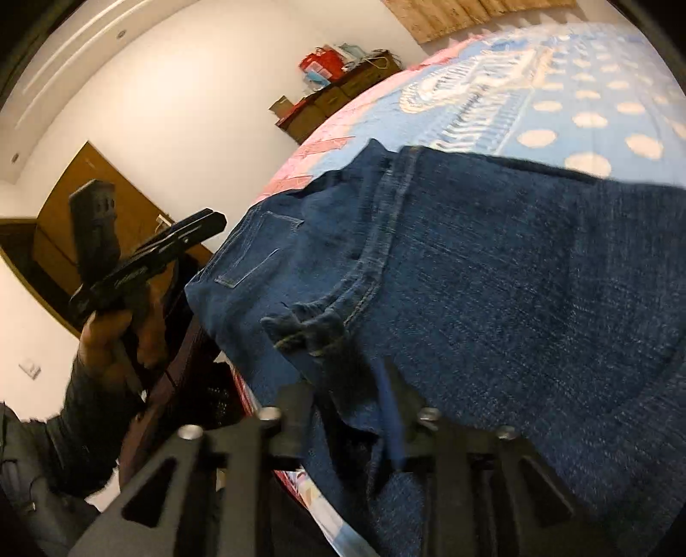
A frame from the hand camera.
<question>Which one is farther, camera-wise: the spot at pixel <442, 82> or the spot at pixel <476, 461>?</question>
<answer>The spot at pixel <442, 82>.</answer>
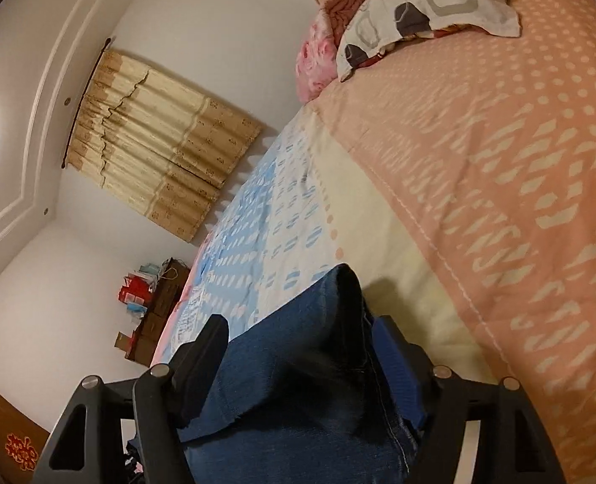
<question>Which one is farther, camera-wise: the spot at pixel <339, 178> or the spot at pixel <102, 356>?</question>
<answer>The spot at pixel <102, 356>.</answer>
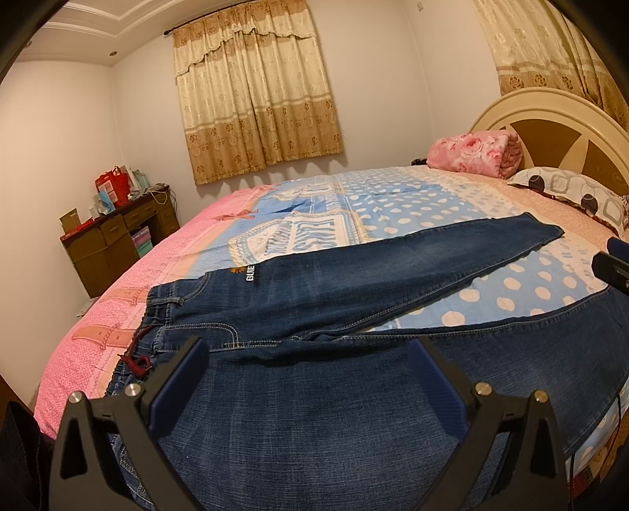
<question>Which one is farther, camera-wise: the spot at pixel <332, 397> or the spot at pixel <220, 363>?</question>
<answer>The spot at pixel <220, 363>.</answer>
